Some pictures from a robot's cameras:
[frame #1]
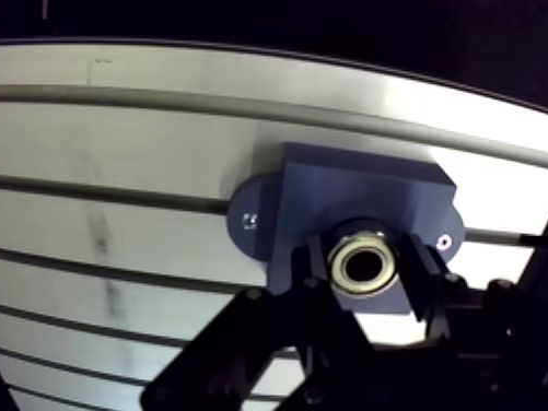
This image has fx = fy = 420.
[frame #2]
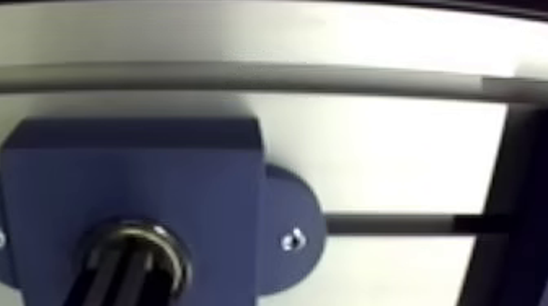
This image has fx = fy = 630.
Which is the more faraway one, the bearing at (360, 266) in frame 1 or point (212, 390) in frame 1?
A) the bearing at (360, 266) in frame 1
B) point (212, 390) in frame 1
A
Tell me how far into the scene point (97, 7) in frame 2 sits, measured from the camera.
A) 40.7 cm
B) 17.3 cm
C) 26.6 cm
B
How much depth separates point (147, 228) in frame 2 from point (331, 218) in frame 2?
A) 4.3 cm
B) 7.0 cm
A
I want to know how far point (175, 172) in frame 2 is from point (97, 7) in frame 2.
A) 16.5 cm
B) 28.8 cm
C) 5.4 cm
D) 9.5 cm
C
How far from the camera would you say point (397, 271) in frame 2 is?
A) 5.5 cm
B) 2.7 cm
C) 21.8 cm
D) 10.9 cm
C
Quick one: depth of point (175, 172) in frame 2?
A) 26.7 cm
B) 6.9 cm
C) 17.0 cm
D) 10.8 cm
C
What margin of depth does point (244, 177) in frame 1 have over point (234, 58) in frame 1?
2.7 cm
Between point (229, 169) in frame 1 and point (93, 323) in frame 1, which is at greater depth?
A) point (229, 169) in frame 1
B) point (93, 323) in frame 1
B
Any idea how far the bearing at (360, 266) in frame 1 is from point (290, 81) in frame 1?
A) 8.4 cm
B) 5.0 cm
A
